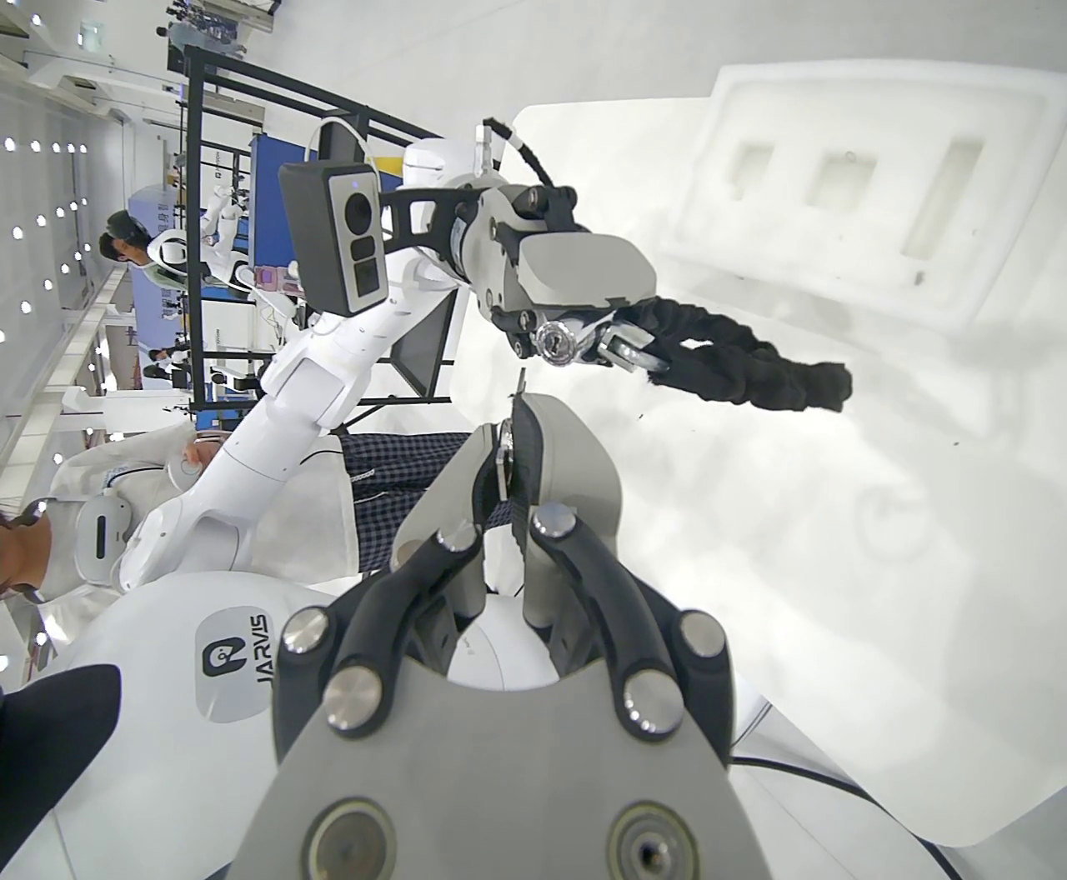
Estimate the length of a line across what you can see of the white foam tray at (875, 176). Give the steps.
True size ≈ 19.3 cm
Edge pixels: (841, 288), (903, 63)
Size in the image = √((903 - 841)² + (288 - 63)²) = 233 px
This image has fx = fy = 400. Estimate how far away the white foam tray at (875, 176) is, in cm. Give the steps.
Depth = focal length · true size / size in the image = 400 · 19.3 / 233 = 33.1 cm
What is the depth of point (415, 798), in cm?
4.7
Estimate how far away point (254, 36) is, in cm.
439.2
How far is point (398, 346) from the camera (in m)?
1.560
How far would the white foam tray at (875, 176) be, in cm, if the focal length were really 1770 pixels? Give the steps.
Depth = focal length · true size / size in the image = 1770 · 19.3 / 233 = 146.6 cm
